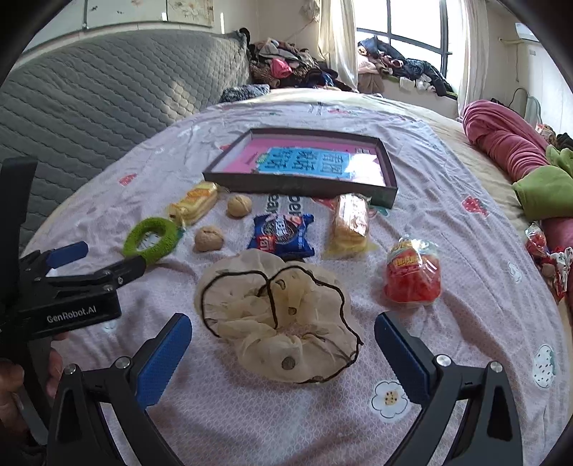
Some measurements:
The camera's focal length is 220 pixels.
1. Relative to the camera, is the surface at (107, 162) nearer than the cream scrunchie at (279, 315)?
No.
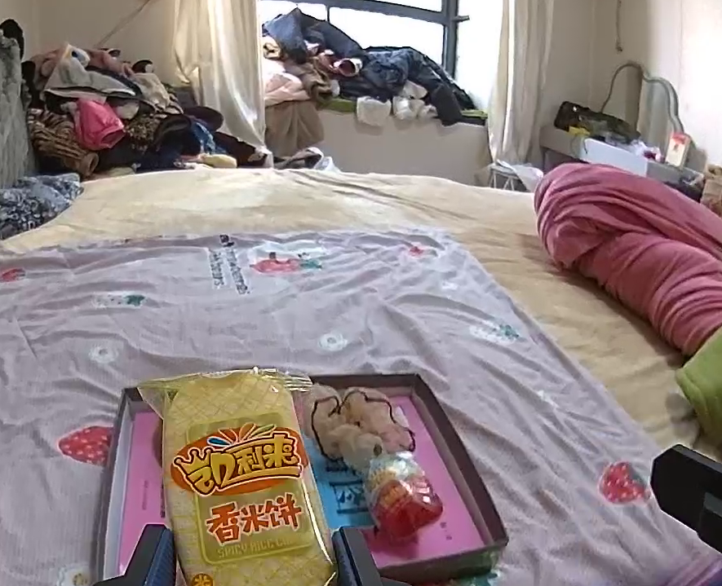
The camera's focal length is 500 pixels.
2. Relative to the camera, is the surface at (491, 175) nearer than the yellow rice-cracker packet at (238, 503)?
No.
